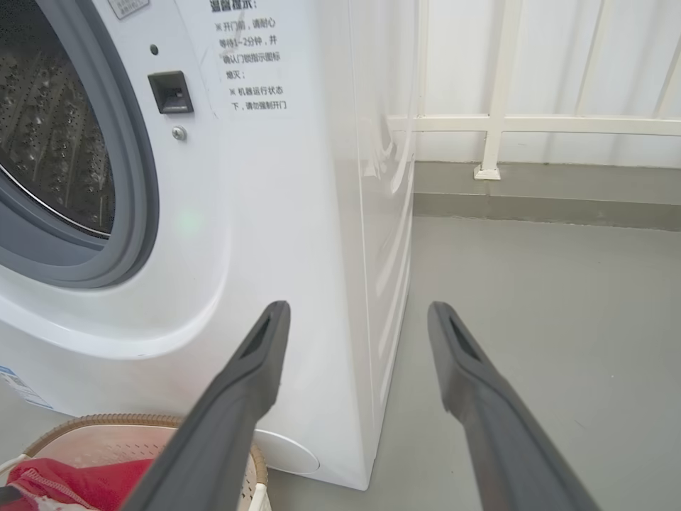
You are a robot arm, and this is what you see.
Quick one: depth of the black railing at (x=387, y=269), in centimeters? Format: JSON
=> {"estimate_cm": null}
Find the white railing. Give the pixel, then the depth in centimeters. Format: JSON
=> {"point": [603, 127], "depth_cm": 82.3}
Any basket in view? Format: JSON
=> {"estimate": true}
